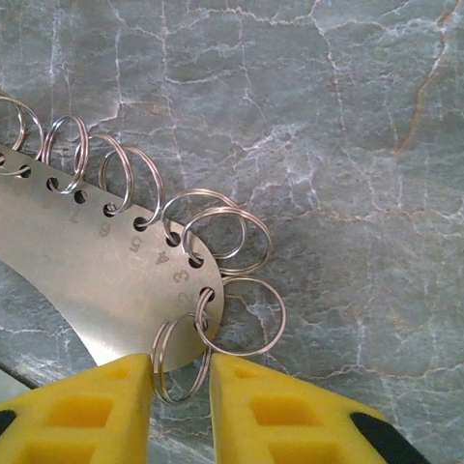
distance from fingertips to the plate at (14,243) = 65 mm
